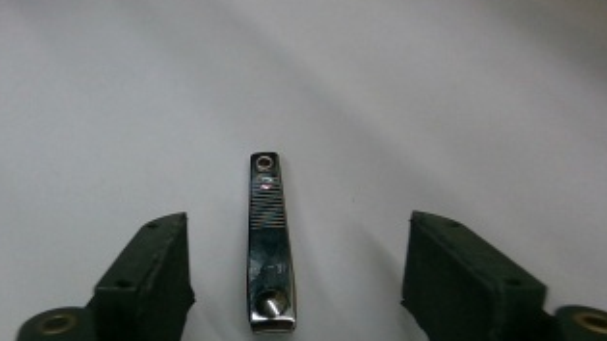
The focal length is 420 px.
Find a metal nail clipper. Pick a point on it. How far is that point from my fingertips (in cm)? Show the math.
Where the fingertips would meet: at (296, 241), depth ≈ 11.2 cm
Metal nail clipper: at (270, 247), depth ≈ 11.1 cm
Ahead = object depth − fingertip depth = 11.1 − 11.2 = -0.1 cm
Right of the fingertips ≈ -0.7 cm
Down from the fingertips ≈ 0.1 cm
Straight-line distance = √(ahead² + right² + down²) = √((-0.1)² + (-0.7)² + 0.1²) = 0.7 cm
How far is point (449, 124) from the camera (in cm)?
13.6
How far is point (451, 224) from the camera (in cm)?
8.7
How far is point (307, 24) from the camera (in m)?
0.16
